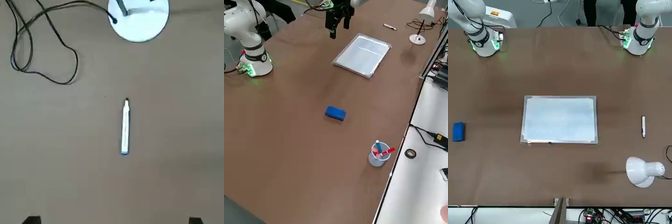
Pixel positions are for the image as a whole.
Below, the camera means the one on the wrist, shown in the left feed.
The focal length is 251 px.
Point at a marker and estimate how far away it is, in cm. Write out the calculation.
Pixel: (125, 127)
Edge pixels: (124, 155), (127, 98)
Apparent size = sqrt((127 - 124)^2 + (155 - 98)^2) = 57 px
Physical size ≈ 13.6 cm
Distance from the camera = focal length * physical size / apparent size = 251 * 13.6 / 57 = 59.9 cm
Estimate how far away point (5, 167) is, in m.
0.633
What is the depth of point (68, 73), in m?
0.599
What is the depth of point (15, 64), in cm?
60.2
